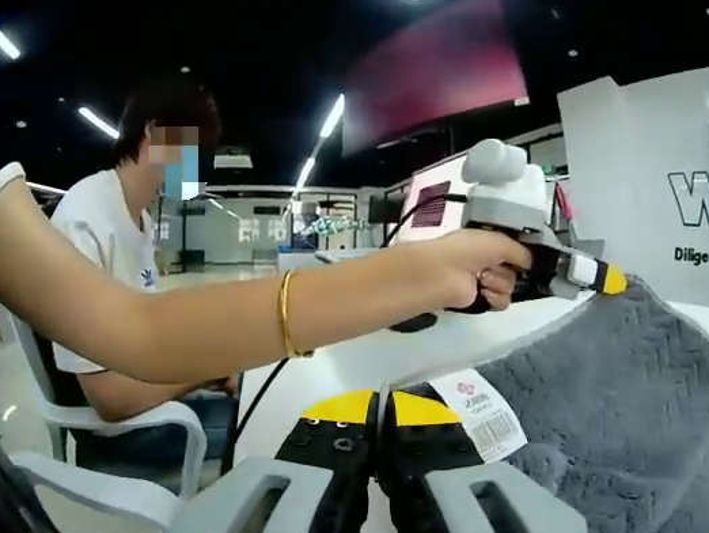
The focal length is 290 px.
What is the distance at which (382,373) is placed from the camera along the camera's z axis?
0.32m

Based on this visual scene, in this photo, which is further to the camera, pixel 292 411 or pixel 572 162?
pixel 572 162

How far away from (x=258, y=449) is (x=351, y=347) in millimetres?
245

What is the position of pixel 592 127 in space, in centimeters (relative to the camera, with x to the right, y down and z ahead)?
(223.3, -132.2, 176.7)

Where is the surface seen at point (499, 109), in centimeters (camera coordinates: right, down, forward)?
(29.0, -32.0, 46.6)

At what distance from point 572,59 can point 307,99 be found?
3.05 m

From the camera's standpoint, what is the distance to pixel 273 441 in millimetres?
189

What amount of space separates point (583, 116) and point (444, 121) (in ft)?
8.56

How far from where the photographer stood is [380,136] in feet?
2.56

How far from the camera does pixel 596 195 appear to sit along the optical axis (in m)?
1.85

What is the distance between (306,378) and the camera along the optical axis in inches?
12.10

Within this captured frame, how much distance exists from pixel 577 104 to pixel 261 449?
332.7 centimetres

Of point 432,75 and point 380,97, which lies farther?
point 380,97

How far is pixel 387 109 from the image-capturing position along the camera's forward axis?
2.441 feet

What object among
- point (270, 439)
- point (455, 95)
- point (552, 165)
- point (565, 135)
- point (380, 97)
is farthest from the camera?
point (552, 165)

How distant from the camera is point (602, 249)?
5.775 ft

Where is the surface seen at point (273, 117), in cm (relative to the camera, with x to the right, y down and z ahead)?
(-118.7, -211.8, 361.2)

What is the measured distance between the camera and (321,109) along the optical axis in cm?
341.1

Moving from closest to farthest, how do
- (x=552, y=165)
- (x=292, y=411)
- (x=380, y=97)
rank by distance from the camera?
(x=292, y=411), (x=380, y=97), (x=552, y=165)

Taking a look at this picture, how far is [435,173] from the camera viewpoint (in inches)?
29.10

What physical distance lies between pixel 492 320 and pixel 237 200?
20.100 feet

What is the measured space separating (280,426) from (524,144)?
4387 mm

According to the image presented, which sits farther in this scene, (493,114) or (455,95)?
(455,95)
